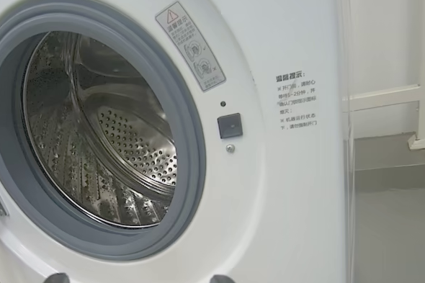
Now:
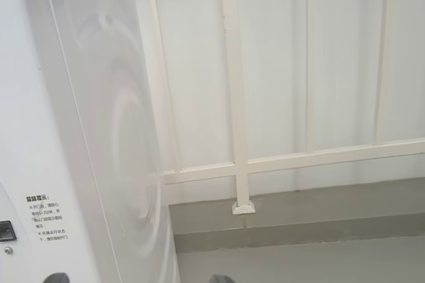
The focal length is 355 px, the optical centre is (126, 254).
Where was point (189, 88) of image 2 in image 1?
out of view
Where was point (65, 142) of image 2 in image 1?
[339, 2]
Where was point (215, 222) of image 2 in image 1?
[389, 158]
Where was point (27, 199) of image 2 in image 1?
[276, 79]
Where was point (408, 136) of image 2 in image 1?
out of view
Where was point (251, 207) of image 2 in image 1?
out of view
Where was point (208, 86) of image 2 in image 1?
out of view
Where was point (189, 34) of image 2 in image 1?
out of view
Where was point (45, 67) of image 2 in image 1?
out of view
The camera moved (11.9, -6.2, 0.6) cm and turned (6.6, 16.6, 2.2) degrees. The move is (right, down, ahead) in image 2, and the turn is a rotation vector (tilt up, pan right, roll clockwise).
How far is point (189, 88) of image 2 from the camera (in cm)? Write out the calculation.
Match in image 1: out of view, so can't triangulate
Depth ≈ 109.6 cm
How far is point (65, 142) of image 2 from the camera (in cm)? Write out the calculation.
Match in image 1: (339, 2)
Lens distortion: too large to triangulate
Depth ≈ 29.8 cm
